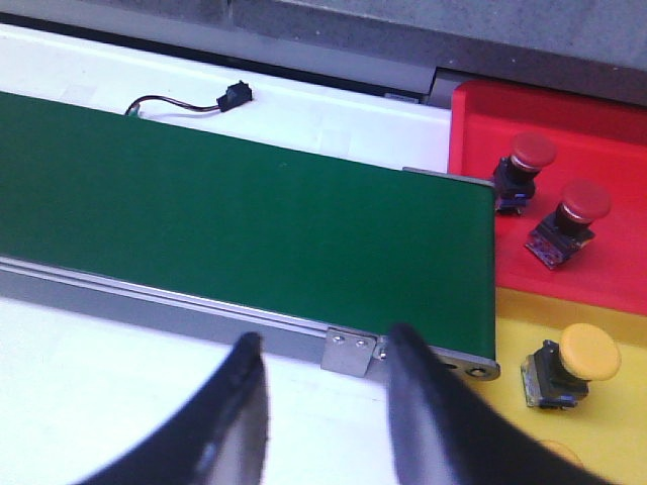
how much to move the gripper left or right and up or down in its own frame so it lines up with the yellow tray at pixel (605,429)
Right by 8.0 inches / down by 7.6 inches.

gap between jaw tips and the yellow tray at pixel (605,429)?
About 13.5 inches.

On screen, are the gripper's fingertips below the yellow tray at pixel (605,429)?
No.

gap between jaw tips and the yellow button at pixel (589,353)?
About 10.5 inches.

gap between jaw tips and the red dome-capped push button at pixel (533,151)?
About 14.3 inches.

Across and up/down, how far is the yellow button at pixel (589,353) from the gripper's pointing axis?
Right by 6.6 inches / down by 4.5 inches.

